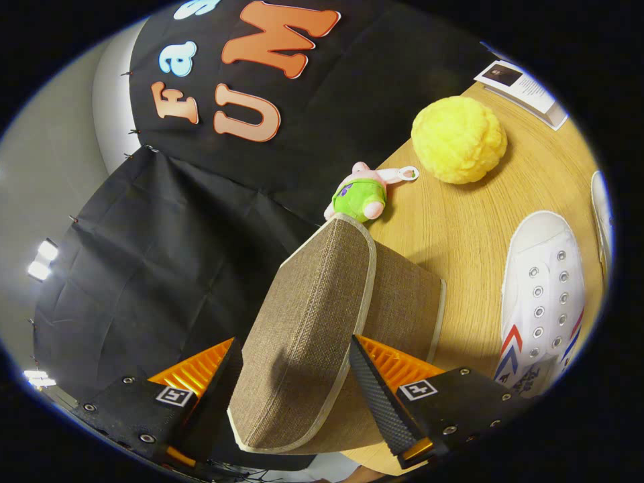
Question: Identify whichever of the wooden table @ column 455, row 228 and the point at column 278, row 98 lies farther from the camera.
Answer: the point at column 278, row 98

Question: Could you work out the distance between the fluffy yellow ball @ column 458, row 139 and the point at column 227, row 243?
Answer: 1000 mm

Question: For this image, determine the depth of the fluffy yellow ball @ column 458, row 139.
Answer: 195 mm

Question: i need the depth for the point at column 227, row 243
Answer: 973 mm

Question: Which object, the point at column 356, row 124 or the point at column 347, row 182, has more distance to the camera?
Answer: the point at column 356, row 124

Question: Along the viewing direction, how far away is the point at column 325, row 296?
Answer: 144 mm

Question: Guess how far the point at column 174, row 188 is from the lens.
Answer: 981 mm

